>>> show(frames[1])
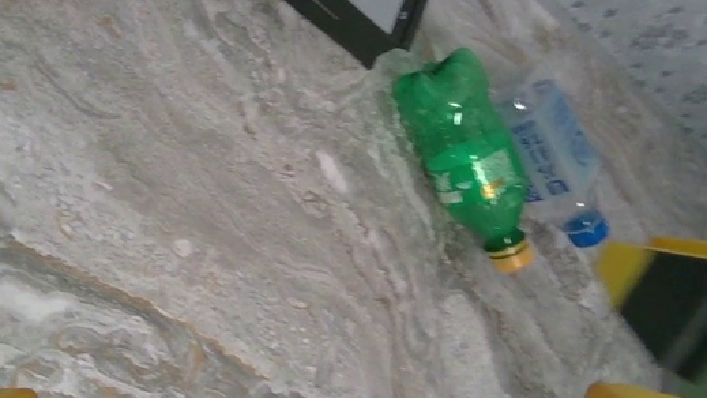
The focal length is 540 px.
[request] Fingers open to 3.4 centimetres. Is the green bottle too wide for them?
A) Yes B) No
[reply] A)
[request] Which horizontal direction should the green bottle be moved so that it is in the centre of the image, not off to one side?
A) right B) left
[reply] B)
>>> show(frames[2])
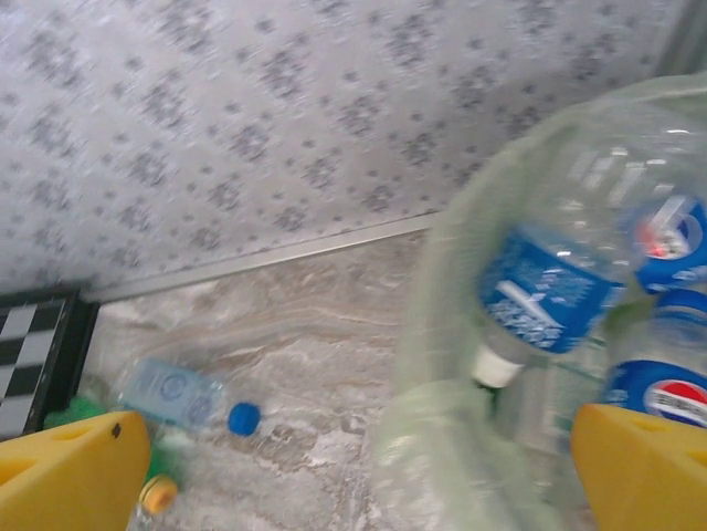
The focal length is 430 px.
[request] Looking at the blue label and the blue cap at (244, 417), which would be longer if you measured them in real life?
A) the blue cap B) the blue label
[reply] B)
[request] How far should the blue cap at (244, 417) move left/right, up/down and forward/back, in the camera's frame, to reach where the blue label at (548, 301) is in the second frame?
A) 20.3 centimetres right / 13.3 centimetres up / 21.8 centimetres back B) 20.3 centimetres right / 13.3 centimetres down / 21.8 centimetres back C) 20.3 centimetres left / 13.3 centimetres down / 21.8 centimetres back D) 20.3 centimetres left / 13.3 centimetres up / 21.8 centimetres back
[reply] A)
